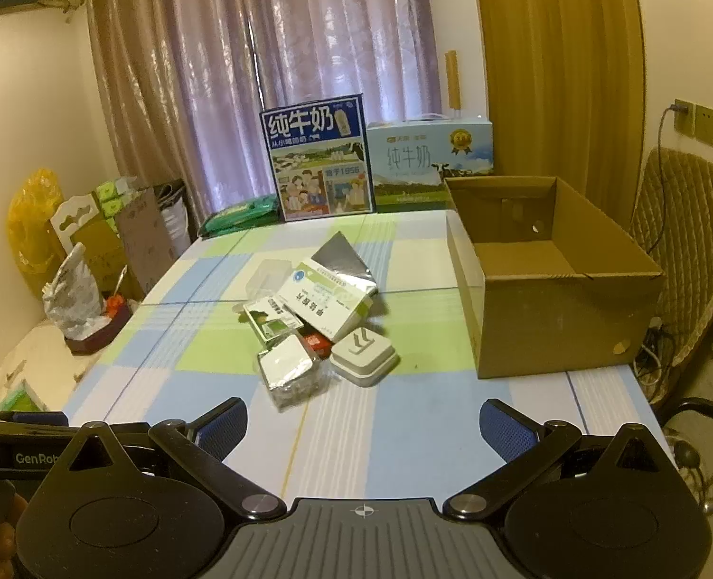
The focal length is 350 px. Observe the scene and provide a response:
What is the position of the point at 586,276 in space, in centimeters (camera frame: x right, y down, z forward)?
(21.7, -1.6, 28.8)

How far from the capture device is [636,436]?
64 millimetres

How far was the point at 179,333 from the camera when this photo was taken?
1.761ft

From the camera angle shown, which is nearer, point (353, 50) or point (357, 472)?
point (357, 472)

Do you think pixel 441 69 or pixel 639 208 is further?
pixel 441 69

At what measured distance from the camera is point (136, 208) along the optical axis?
4.215ft

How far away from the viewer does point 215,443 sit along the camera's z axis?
95 millimetres

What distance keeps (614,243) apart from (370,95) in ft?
4.689

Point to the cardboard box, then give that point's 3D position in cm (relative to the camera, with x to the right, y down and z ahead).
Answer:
(555, 320), at (20.0, 2.8, 31.9)

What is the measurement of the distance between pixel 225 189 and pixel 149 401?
1.603 metres

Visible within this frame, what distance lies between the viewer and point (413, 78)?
1.413 m

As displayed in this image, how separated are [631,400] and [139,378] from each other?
2.143 feet

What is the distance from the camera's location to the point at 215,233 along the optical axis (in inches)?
33.56

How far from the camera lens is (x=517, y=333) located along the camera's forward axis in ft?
1.093

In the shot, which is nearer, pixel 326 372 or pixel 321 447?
pixel 321 447

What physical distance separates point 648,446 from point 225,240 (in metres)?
0.875

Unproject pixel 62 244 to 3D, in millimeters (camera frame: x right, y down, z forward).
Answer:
(-1286, -228, 1159)

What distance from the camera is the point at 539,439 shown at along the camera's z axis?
0.269ft
